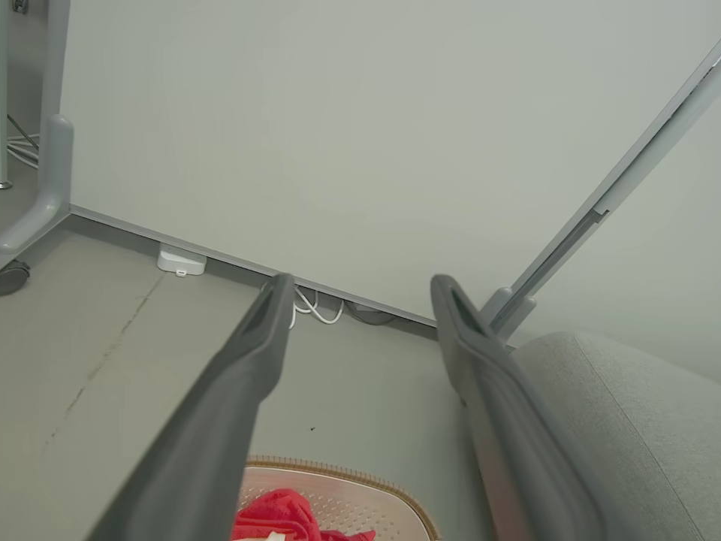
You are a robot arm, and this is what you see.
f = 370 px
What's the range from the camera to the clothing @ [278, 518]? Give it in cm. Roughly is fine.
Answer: 39 cm or so.
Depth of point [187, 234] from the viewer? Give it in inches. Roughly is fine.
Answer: Around 29 in.
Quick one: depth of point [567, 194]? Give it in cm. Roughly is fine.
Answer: It's 73 cm away.
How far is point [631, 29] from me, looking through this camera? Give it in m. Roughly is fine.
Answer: 0.55 m, roughly.
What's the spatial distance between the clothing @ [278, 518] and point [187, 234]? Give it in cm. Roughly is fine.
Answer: roughly 55 cm
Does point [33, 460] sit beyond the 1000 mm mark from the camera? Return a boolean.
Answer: false
